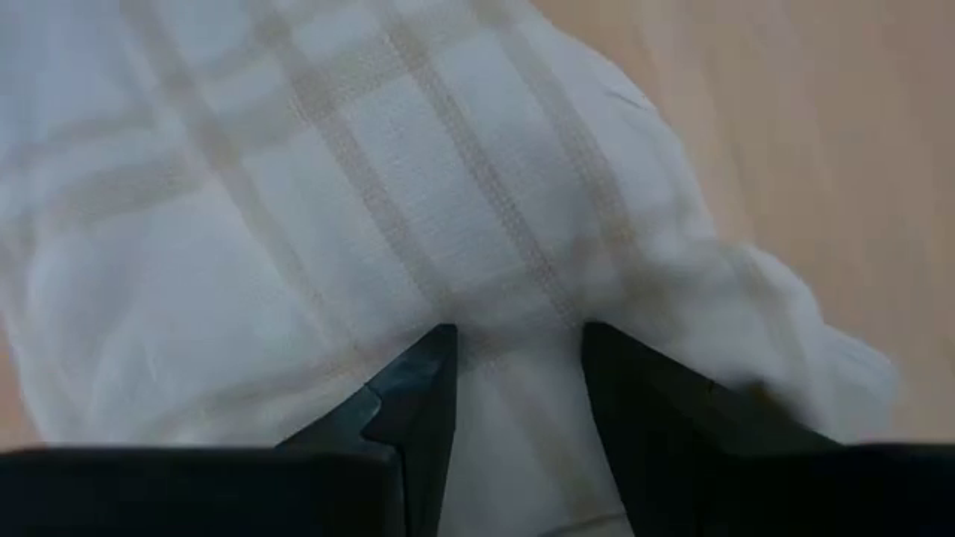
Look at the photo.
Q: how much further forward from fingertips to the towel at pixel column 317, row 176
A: 1.7cm
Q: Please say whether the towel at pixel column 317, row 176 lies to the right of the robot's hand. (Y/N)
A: N
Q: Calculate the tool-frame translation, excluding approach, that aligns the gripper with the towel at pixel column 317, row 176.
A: left: 4.7cm, up: 3.6cm
